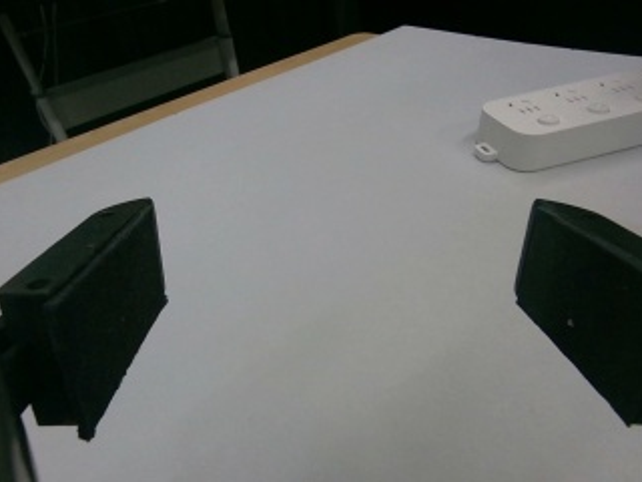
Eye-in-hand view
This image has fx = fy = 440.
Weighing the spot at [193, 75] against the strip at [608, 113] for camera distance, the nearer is the strip at [608, 113].
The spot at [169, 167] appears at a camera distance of 40.3 cm.
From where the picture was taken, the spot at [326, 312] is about 24.3 cm away.
